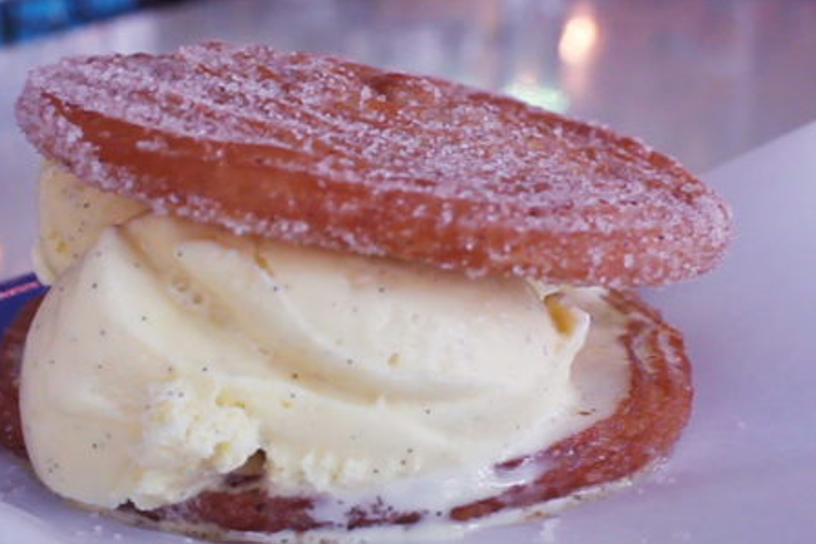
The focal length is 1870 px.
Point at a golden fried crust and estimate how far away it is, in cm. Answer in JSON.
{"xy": [373, 165], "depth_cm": 25.9}
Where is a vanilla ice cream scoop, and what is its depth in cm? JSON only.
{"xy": [285, 364], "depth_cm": 27.0}
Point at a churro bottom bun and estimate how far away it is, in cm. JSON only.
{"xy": [378, 517], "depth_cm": 26.9}
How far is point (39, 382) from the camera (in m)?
0.27
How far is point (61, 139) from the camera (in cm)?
26.7
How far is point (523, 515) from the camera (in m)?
0.27
